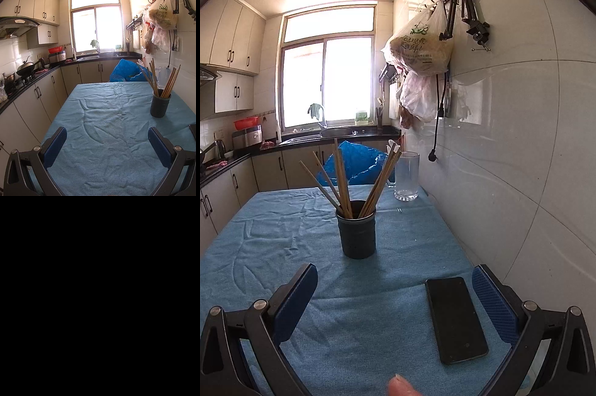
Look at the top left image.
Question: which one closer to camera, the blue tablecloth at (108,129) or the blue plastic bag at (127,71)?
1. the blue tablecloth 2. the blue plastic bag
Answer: 1

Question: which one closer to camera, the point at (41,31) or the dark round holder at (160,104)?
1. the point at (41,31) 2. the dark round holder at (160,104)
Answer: 2

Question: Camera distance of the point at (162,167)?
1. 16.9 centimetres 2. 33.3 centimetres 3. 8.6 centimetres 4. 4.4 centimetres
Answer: 1

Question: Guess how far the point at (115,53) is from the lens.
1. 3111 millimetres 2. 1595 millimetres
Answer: 2

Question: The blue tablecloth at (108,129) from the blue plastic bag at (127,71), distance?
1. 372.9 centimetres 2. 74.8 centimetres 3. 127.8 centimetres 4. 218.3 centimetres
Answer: 2

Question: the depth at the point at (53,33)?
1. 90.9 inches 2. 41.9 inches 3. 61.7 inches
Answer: 3

